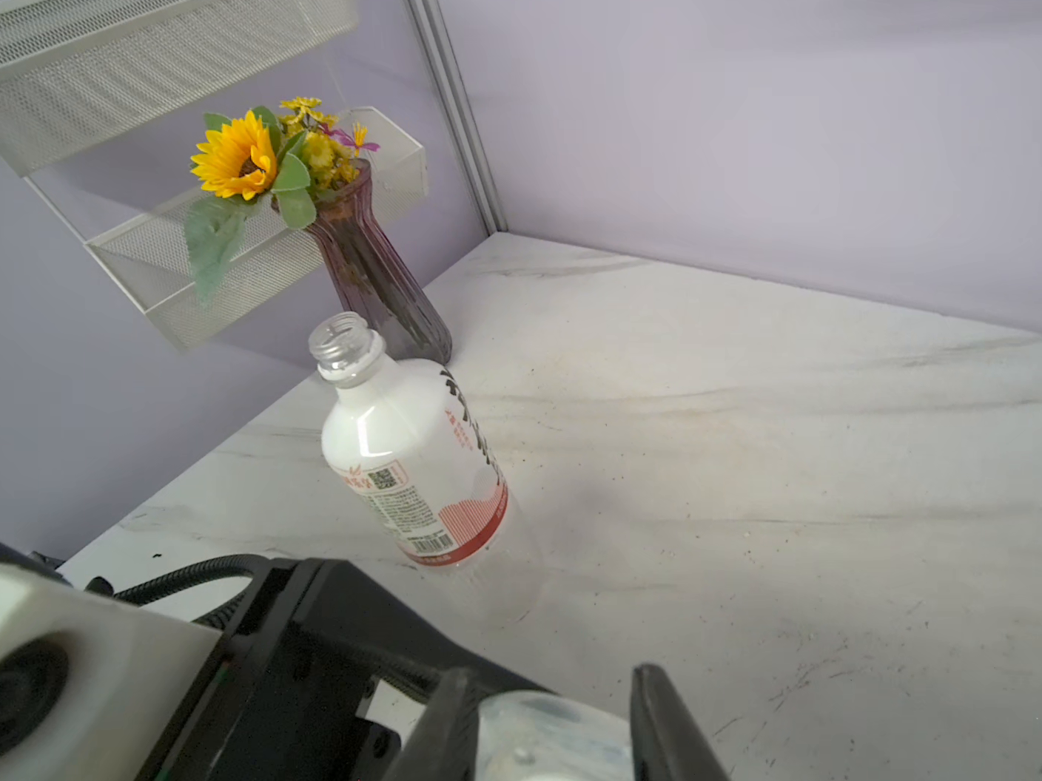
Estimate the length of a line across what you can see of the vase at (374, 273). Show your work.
Physical span ≈ 7.2 cm
Edge pixels: (337, 291), (402, 260)
Span in pixels = sqrt((402 - 337)^2 + (291 - 260)^2) = 72 px
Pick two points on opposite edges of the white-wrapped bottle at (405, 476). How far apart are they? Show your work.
Physical span ≈ 6.6 cm
Edge pixels: (362, 499), (483, 438)
Span in pixels = sqrt((483 - 362)^2 + (499 - 438)^2) = 136 px
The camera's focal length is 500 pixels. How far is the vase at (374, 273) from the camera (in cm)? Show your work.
Depth = focal length * physical span / span in pixels = 500 * 7.2 / 72 = 50.0 cm
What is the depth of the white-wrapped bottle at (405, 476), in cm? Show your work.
Depth = focal length * physical span / span in pixels = 500 * 6.6 / 136 = 24.3 cm
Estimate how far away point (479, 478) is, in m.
0.270
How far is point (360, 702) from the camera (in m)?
0.165
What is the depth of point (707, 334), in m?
0.502
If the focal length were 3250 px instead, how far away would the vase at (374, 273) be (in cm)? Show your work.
Depth = focal length * physical span / span in pixels = 3250 * 7.2 / 72 = 325.0 cm
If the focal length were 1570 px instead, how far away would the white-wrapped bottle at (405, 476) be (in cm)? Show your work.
Depth = focal length * physical span / span in pixels = 1570 * 6.6 / 136 = 76.2 cm
